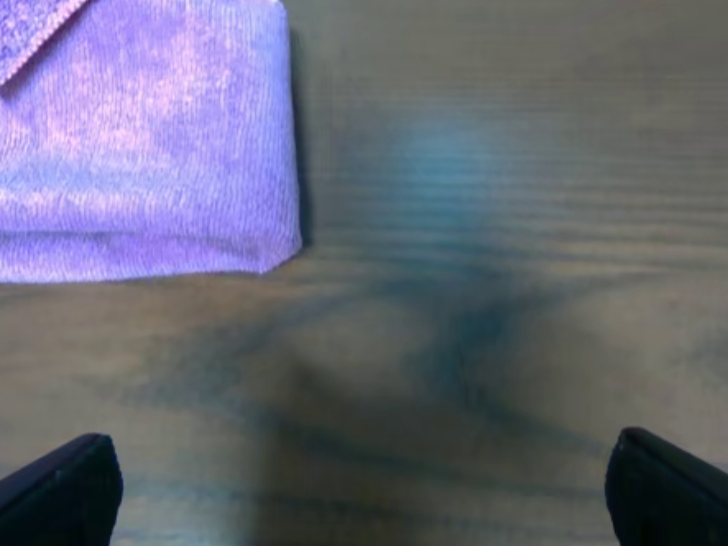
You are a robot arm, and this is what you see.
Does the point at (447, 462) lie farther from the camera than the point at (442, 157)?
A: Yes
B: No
B: No
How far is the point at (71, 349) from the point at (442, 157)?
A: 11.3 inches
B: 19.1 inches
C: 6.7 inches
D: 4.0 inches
C: 6.7 inches
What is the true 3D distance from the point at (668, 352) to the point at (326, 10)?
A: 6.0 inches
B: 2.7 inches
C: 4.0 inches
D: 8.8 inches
D: 8.8 inches
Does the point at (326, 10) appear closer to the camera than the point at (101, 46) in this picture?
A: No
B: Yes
A: No
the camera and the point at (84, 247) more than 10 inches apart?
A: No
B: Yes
A: No
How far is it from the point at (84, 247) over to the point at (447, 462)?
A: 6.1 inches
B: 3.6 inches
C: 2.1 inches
A: 6.1 inches
